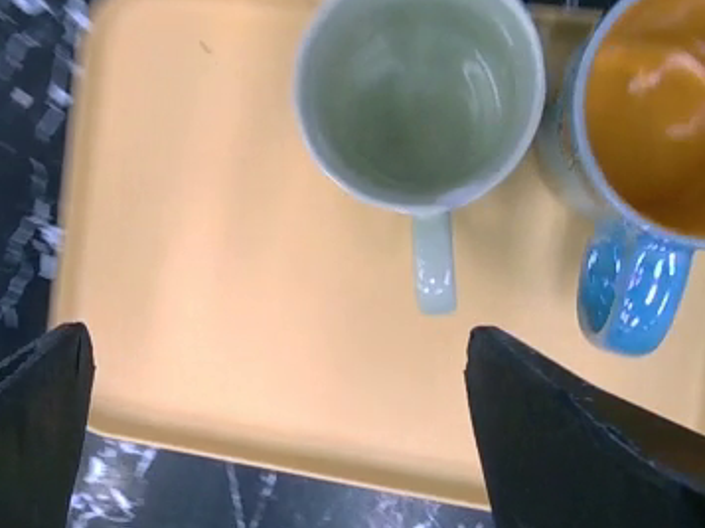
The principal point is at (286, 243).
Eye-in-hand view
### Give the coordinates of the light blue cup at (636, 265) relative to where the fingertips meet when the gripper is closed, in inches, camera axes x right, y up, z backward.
4.4, 0.5, -3.7

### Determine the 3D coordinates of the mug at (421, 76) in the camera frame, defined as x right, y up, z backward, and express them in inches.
2.4, 3.0, -13.6

